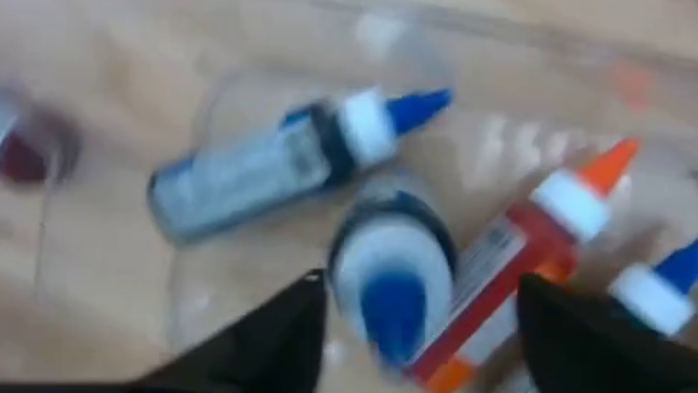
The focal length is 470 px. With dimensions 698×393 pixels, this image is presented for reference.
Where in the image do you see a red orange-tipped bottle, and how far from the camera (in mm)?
(523,260), 165 mm

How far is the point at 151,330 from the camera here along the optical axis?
0.762 feet

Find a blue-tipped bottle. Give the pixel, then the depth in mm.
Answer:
(278, 165), 175 mm

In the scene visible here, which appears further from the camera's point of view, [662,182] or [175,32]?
[175,32]

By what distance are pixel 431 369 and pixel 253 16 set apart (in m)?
0.166

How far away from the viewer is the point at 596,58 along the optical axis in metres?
0.193

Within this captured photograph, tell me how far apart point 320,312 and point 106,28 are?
0.195 m

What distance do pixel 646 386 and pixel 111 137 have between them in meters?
0.231

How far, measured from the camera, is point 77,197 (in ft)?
0.764

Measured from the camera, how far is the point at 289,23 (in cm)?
21.1

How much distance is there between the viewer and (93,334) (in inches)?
9.34

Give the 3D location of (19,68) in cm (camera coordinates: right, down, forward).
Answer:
(-15.4, -6.0, 23.2)

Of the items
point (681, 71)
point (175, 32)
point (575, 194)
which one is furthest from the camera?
point (175, 32)

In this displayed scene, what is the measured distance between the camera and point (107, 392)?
0.119 ft

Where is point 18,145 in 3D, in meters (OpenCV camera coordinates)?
(-0.136, -0.021, 0.203)

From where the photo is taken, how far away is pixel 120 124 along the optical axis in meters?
0.227

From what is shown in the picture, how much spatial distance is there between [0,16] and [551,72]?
9.92 inches

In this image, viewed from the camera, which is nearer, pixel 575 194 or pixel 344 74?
pixel 575 194

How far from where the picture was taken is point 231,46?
216mm
